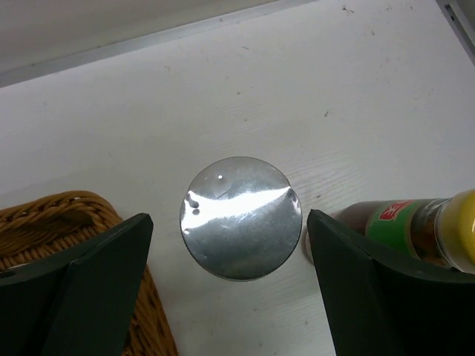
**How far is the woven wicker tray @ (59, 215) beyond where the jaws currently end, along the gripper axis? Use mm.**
45 millimeters

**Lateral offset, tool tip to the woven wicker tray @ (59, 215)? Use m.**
left by 0.135 meters

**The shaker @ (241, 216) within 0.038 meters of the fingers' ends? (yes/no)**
yes

